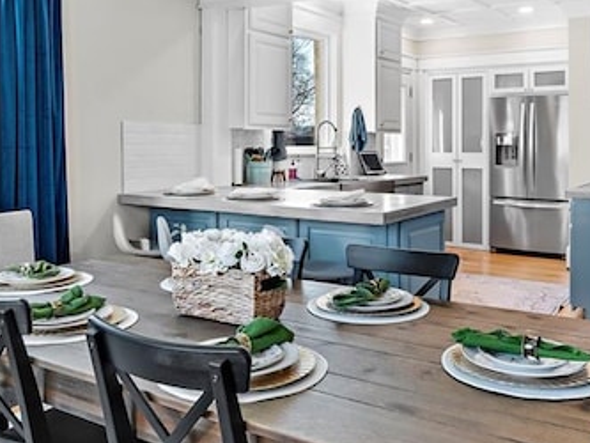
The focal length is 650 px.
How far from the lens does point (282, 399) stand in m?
1.27

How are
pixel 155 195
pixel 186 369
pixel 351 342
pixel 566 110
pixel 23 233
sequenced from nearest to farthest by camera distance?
pixel 186 369, pixel 351 342, pixel 23 233, pixel 155 195, pixel 566 110

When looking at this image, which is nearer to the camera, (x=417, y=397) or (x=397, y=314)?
(x=417, y=397)

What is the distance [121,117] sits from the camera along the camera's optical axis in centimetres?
418

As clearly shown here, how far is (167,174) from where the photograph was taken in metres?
4.56

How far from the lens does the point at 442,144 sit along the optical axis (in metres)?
8.03

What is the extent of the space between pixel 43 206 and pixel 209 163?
1.45m

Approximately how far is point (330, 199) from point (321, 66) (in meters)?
3.33

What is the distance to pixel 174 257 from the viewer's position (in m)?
1.76

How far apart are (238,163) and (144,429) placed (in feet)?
12.3

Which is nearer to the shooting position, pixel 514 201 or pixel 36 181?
pixel 36 181

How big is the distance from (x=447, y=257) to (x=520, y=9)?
5203 millimetres

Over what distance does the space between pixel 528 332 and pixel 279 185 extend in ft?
12.6

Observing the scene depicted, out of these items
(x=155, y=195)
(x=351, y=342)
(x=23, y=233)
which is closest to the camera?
(x=351, y=342)

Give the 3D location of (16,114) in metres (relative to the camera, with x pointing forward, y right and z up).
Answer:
(3.43, -1.47, 0.57)

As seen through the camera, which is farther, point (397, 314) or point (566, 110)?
point (566, 110)

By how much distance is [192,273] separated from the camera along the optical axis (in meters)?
1.76

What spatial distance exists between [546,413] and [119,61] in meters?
3.59

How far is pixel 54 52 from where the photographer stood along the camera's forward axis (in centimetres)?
360

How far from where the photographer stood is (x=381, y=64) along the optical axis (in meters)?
6.50

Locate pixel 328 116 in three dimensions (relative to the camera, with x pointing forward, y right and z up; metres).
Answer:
(6.54, 0.34, 1.07)

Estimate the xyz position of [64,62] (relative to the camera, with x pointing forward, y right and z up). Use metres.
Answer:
(3.77, -1.35, 0.93)

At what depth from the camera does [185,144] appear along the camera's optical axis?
185 inches
